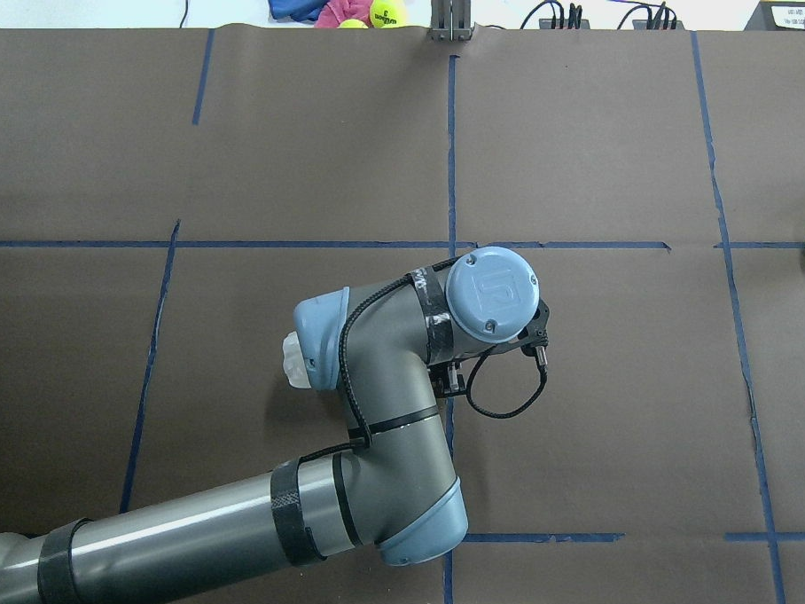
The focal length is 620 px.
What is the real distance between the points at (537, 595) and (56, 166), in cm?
91.9
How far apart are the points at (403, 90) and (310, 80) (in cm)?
15.2
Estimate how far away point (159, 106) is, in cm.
97.8
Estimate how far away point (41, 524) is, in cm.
75.6
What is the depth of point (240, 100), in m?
0.98
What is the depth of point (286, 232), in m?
0.90
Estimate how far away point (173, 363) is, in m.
0.83
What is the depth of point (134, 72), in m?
1.00
